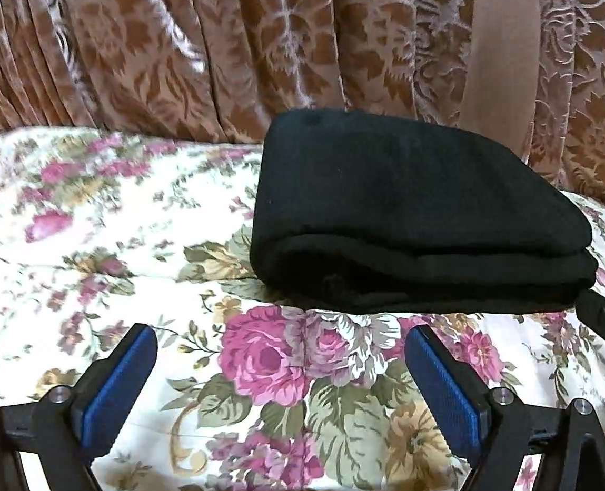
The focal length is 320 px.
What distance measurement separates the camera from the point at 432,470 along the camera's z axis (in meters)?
0.12

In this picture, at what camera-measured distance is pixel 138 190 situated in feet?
0.97

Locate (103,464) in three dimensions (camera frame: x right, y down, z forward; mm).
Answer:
(-86, 100, 98)

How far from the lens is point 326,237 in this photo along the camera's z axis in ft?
0.54

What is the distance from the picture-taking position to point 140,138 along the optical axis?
41.9 centimetres

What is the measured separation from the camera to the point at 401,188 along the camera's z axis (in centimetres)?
21.2

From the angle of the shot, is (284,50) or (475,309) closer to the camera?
(475,309)

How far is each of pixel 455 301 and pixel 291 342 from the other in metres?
0.11

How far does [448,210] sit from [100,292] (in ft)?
0.78

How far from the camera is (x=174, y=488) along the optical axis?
10.0 centimetres

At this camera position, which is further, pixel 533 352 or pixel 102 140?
pixel 102 140

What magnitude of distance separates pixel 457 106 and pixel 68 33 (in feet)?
1.91

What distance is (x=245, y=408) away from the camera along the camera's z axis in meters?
0.14

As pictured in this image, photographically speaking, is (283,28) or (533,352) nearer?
(533,352)

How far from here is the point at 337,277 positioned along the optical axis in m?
0.17

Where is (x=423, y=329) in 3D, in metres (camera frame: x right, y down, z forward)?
(0.045, 0.031, 0.111)

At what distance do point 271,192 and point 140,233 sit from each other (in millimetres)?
124

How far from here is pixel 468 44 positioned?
12.52 inches

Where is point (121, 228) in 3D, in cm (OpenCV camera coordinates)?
(-15.1, -1.3, 24.0)

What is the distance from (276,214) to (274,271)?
0.097ft

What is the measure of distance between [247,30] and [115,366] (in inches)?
15.69

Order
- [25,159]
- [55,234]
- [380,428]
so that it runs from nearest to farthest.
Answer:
[380,428] < [55,234] < [25,159]

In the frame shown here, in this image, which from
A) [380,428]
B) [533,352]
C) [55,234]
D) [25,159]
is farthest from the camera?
[25,159]
